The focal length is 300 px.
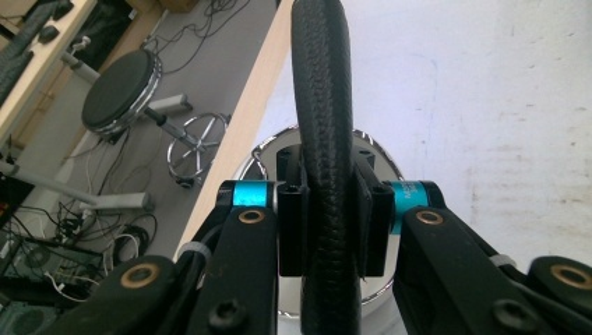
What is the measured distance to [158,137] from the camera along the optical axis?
1.660 metres

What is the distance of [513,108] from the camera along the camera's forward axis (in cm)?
25.9

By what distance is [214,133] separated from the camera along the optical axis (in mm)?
1443

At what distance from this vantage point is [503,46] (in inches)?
11.36

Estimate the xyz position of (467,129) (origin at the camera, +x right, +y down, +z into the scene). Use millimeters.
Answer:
(152, -34, 268)

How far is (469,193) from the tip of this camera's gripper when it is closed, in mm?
184

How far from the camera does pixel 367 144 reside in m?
0.204

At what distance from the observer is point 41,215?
177.2cm

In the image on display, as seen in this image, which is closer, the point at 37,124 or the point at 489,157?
the point at 489,157

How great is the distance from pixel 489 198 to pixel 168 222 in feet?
4.332

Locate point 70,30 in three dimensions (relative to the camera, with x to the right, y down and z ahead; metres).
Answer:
(-0.837, -0.511, 1.115)

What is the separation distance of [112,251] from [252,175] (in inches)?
57.73

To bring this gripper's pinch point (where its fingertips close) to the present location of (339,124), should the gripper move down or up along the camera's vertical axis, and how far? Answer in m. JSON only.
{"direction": "up", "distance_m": 0.020}

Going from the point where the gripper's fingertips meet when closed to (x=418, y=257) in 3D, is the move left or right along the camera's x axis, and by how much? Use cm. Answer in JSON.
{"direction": "right", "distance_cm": 1.7}

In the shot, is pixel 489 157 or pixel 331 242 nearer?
pixel 331 242

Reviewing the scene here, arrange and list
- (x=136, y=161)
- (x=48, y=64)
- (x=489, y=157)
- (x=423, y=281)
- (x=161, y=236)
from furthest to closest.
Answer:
(x=136, y=161), (x=161, y=236), (x=48, y=64), (x=489, y=157), (x=423, y=281)

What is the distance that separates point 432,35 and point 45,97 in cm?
178.3

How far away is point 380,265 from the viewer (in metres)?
0.085

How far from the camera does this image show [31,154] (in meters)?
1.335

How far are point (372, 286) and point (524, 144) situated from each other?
0.557ft

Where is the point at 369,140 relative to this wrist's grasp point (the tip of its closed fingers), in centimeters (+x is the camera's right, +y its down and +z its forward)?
(3.9, -2.6, 9.0)

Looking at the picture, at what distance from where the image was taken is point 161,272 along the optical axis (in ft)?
0.191

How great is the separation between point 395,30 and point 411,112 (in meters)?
0.125

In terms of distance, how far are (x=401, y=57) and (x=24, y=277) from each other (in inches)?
59.16

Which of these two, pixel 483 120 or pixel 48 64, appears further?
pixel 48 64

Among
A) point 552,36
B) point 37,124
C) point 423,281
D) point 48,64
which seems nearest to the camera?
point 423,281

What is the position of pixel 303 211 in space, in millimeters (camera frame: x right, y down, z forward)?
(2, 12, 82)
